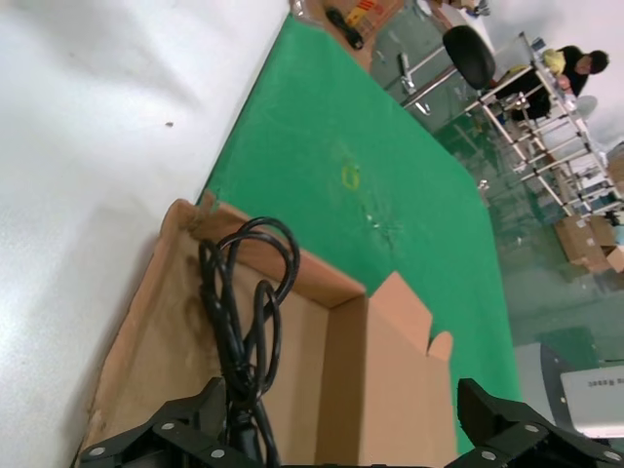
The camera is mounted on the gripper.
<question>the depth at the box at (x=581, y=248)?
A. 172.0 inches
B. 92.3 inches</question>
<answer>A</answer>
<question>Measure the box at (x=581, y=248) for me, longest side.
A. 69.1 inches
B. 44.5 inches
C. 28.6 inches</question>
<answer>C</answer>
